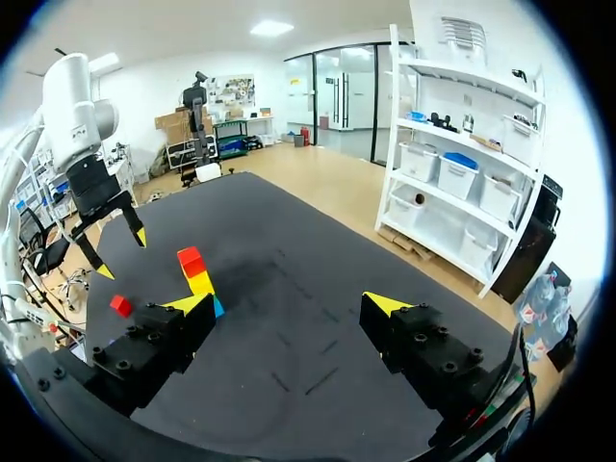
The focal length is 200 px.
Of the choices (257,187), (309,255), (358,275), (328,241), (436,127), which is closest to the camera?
(358,275)

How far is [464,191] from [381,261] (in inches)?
42.84

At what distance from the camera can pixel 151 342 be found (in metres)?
0.052

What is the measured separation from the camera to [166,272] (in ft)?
1.234

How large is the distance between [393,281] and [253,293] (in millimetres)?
265

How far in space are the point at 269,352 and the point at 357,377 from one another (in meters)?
0.132

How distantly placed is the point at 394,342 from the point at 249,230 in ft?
1.531

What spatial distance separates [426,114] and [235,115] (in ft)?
11.546

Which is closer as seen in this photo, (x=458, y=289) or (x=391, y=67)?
(x=458, y=289)

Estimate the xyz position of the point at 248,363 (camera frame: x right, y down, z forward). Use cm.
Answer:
(-6.6, 19.8, 23.5)

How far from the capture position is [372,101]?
2.718 meters

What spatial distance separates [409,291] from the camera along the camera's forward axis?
1.080 feet

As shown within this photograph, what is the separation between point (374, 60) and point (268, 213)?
129.80 inches

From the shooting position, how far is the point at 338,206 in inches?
81.20

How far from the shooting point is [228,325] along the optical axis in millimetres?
288

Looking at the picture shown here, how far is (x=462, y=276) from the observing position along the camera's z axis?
1142 mm

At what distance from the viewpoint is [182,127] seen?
2781 millimetres

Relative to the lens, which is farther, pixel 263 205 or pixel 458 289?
pixel 458 289

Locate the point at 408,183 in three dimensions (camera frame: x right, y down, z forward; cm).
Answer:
(81.6, -29.6, 128.6)

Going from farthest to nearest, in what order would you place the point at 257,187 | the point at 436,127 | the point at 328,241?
1. the point at 436,127
2. the point at 257,187
3. the point at 328,241

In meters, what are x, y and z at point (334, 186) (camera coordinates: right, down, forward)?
(0.485, -0.472, 2.464)

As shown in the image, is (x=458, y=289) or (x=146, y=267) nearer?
(x=146, y=267)

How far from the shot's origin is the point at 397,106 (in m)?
1.110
